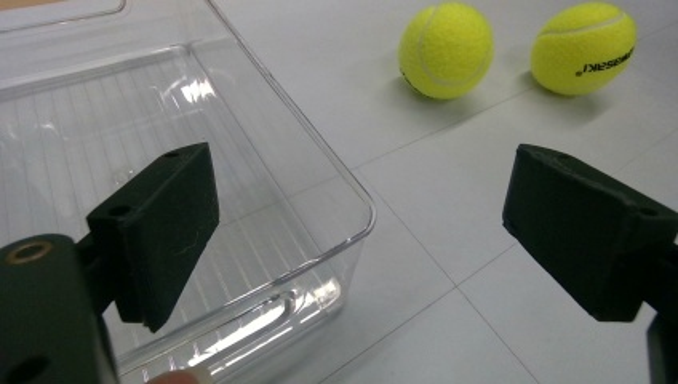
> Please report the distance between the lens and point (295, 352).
0.151 metres
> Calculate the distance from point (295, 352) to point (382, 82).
0.209 metres
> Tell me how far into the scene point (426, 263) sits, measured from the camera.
0.183 metres
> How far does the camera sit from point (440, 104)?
0.266 metres
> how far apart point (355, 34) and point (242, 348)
0.278 metres
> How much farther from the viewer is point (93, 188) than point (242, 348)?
0.044 metres
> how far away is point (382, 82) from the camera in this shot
0.277 metres
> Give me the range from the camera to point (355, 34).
0.319 metres
